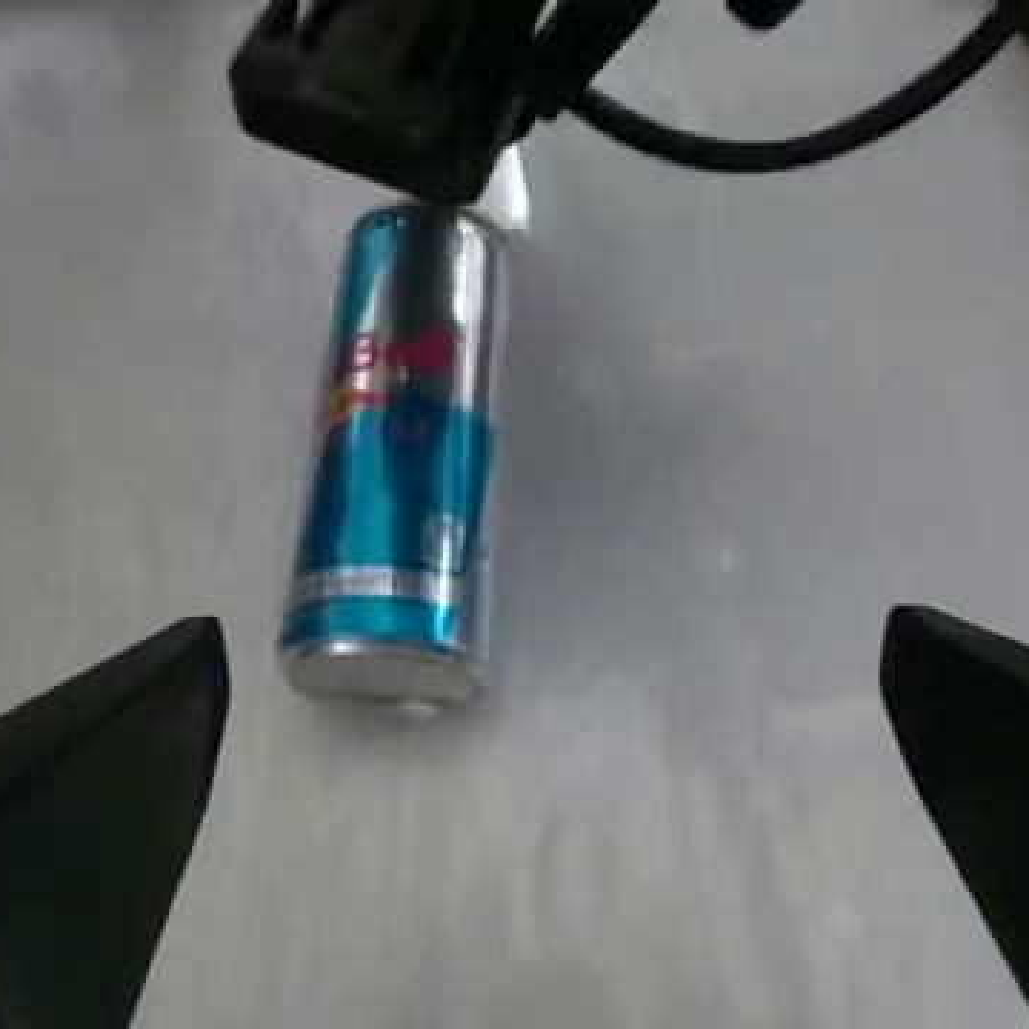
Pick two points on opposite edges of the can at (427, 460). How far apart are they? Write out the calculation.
Physical size ≈ 4.4 cm
Edges: (314, 454), (491, 464)
Size in the image = √((491 − 314)² + (464 − 454)²) = 177 px
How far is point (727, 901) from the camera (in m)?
0.216
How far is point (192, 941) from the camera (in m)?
0.220
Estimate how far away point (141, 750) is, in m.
0.082
